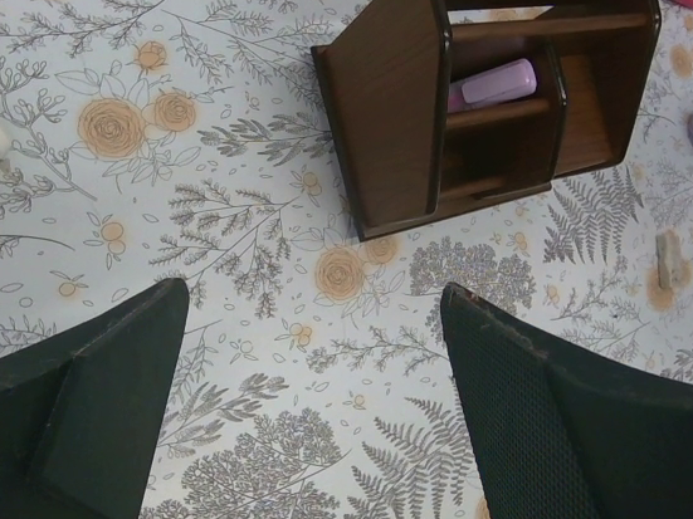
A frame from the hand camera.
required lateral move for the organizer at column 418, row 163 - Right.
fingertip advance needed to reach the organizer - 0.131 m.
